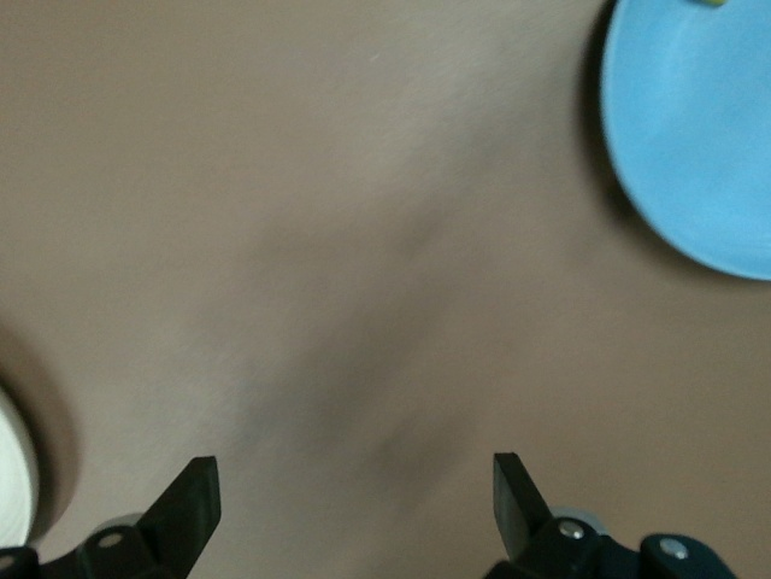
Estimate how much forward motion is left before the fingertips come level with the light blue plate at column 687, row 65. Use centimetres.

8.3 cm

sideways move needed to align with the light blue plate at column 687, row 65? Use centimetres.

16.0 cm right

